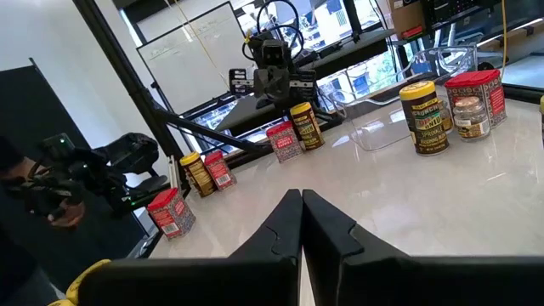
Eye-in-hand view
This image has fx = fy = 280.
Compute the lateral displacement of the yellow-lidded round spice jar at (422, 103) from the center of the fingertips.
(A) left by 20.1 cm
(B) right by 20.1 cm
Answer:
B
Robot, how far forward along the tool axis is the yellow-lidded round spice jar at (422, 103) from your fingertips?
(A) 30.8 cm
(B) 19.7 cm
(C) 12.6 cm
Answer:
A
